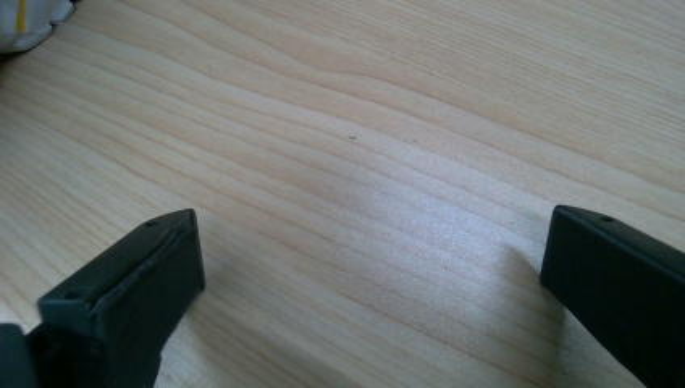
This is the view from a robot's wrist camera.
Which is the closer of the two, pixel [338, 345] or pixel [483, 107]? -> pixel [338, 345]
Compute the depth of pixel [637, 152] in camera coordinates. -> 4.6 inches from the camera.
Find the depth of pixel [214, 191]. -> It's 4.3 inches away.
